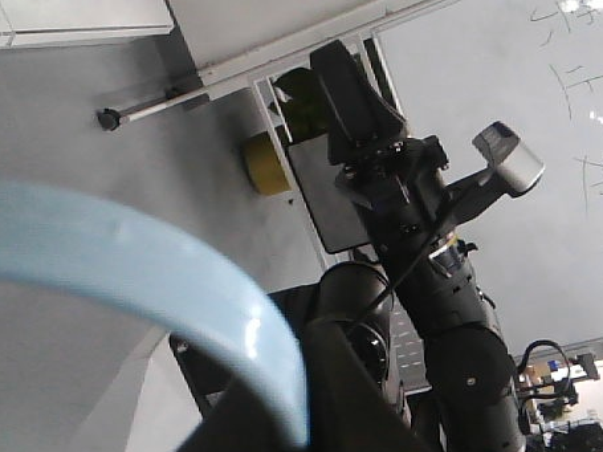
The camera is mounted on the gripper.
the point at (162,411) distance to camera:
2.3 feet.
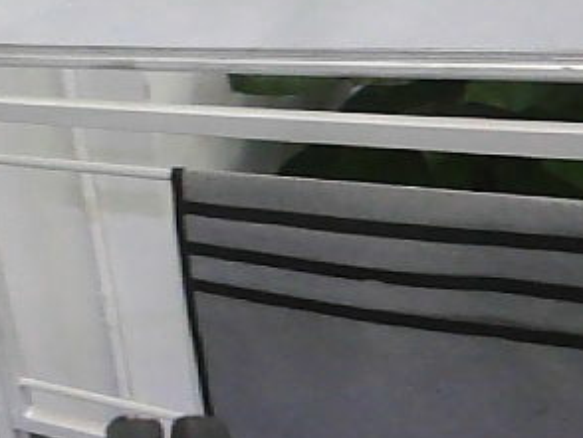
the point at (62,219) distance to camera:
4.4 feet.
